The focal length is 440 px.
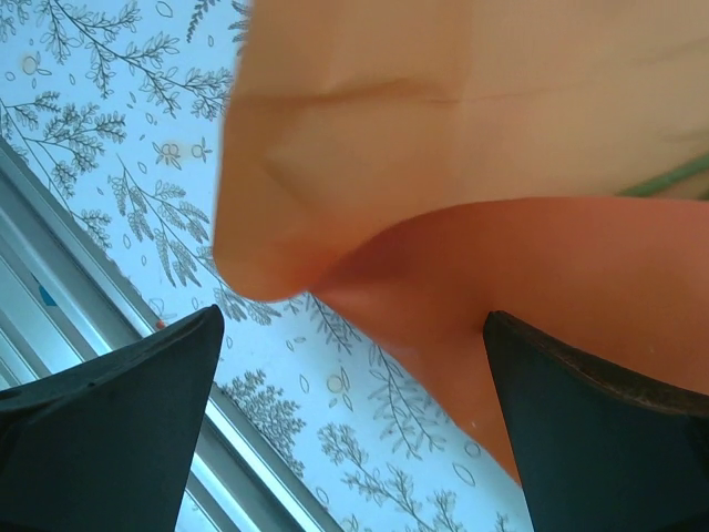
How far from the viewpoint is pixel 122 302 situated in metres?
0.216

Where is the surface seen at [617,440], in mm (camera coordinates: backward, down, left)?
(-75, 31, -45)

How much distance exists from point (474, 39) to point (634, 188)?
0.080 meters

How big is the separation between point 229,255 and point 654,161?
0.561 ft

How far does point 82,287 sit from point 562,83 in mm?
239

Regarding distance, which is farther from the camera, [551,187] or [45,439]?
[551,187]

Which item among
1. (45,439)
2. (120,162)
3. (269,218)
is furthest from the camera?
(120,162)

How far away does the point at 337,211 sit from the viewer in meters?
0.175

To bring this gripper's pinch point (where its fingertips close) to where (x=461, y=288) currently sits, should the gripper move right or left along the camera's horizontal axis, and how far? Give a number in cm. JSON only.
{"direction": "right", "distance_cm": 4.0}

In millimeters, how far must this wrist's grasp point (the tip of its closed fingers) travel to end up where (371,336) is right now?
28

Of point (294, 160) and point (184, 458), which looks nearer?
point (184, 458)

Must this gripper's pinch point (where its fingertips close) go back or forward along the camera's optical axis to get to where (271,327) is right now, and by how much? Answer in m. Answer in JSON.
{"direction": "forward", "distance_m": 0.046}

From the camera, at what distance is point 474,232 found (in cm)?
15.8

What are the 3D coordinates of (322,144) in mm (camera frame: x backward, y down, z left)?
(-180, -49, 14)

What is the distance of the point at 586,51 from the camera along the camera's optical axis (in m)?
0.158

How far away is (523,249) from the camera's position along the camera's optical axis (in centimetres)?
15.3

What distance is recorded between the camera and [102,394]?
8.2 cm

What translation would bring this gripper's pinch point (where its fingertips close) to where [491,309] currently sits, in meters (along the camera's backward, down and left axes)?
(-0.009, -0.003, -0.051)

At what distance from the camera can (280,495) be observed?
0.200 meters

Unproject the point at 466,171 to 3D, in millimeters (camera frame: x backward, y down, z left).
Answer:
(-164, -35, -42)

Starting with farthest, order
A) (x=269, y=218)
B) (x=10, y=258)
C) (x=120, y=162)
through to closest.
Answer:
(x=10, y=258) → (x=120, y=162) → (x=269, y=218)

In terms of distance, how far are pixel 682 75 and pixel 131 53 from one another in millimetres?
233

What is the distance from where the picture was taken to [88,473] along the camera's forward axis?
7.7cm

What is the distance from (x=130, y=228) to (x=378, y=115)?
0.434ft

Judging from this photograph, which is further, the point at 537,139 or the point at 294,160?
the point at 294,160

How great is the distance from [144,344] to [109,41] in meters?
0.177

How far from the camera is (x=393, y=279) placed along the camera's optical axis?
0.536 ft
